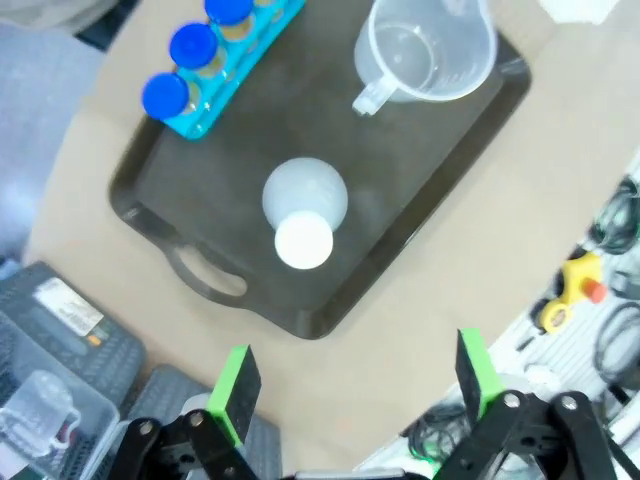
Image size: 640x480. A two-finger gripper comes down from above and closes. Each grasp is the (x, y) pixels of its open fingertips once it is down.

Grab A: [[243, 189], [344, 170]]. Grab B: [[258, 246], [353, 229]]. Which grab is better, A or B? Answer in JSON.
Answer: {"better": "B", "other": "misses"}

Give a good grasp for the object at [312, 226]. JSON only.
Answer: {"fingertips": [[262, 228], [344, 228]]}

